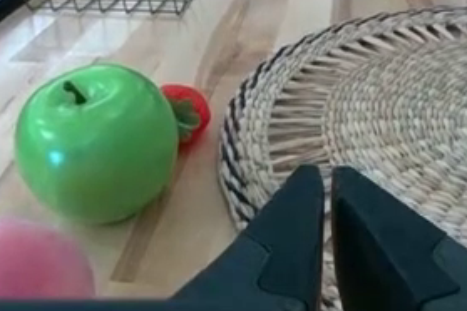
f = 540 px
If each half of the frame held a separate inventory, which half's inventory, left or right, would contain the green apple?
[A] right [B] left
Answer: [B] left
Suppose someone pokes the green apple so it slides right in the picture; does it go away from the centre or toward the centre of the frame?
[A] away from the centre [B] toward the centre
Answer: [B] toward the centre
